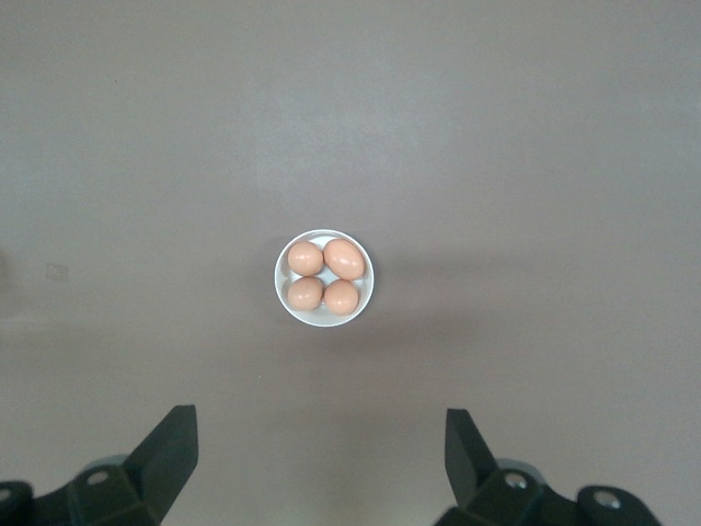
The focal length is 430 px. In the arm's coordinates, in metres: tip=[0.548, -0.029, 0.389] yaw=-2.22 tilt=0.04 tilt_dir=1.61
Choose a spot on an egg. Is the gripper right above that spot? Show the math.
Egg: pixel (344, 258)
Where the gripper would land: (350, 273)
Gap right in the image ≈ -0.006 m
Gap up in the image ≈ 0.019 m
Image right, in the arm's axes = (cos(yaw), sin(yaw)) = (cos(-2.22), sin(-2.22)) = (-0.605, -0.797)
Image up, in the arm's axes = (-sin(yaw), cos(yaw)) = (0.797, -0.605)
Move = gap right × image right + gap up × image up = -0.006 × (-0.605, -0.797) + 0.019 × (0.797, -0.605) = (0.019, -0.007) m
Target = tip + move = (0.548, -0.029) + (0.019, -0.007) = (0.567, -0.036) m
Distance to move = √(0.019² + (-0.007)²) = 0.02025 m
Lined up (within 0.02 m)? 0.02025 ≥ 0.02, so no
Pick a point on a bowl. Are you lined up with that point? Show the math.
Bowl: pixel (320, 317)
Where the gripper would land: (350, 273)
Gap right in the image ≈ -0.037 m
Gap up in the image ≈ -0.055 m
Image right, in the arm's axes = (cos(yaw), sin(yaw)) = (cos(-2.22), sin(-2.22)) = (-0.605, -0.797)
Image up, in the arm's axes = (-sin(yaw), cos(yaw)) = (0.797, -0.605)
Move = gap right × image right + gap up × image up = -0.037 × (-0.605, -0.797) + (-0.055) × (0.797, -0.605) = (-0.021, 0.063) m
Target = tip + move = (0.548, -0.029) + (-0.021, 0.063) = (0.527, 0.034) m
Distance to move = √((-0.021)² + 0.063²) = 0.066 m
Lined up (within 0.02 m)? 0.066 ≥ 0.02, so no
